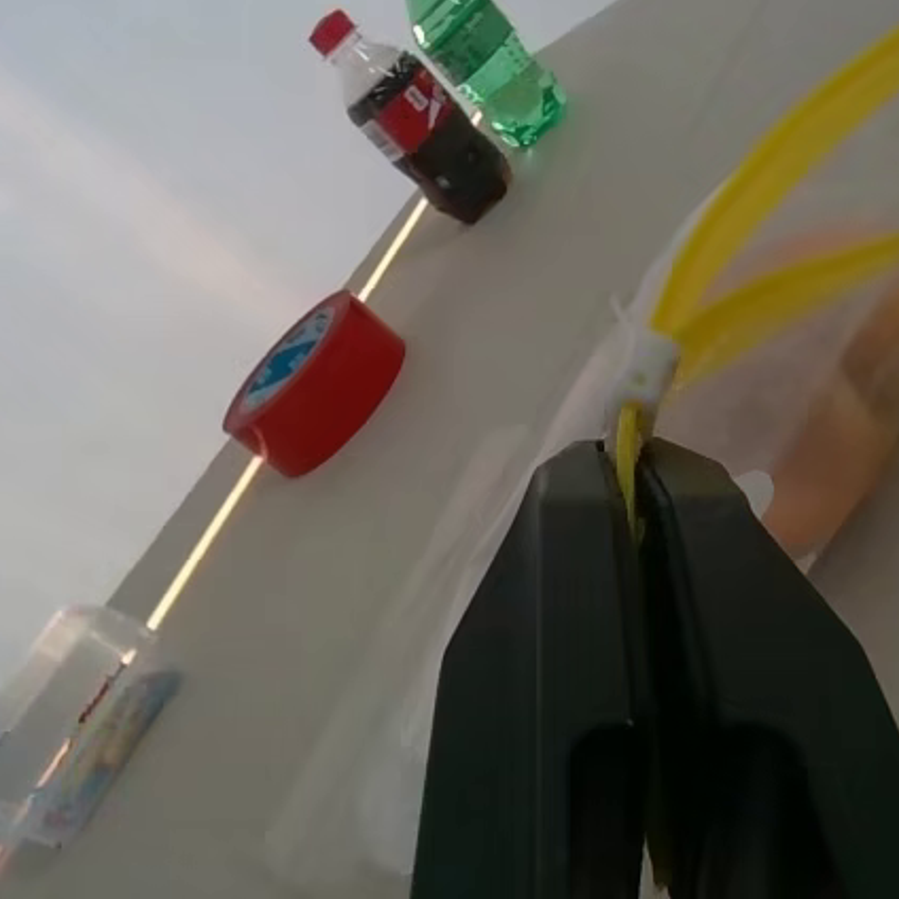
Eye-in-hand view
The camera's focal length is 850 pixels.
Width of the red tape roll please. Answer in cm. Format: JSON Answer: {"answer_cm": 10.2}
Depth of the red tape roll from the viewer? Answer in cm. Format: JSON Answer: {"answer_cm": 47.0}
